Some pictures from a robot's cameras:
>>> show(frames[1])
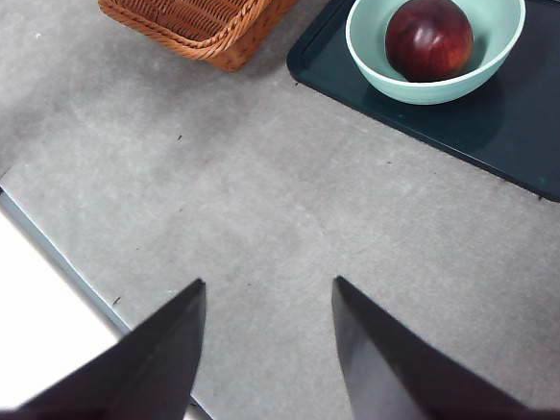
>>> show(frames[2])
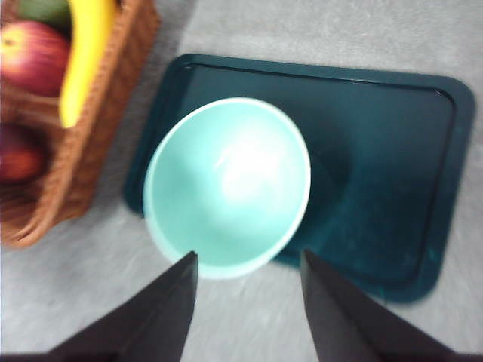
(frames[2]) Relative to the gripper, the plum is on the left.
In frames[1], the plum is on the right.
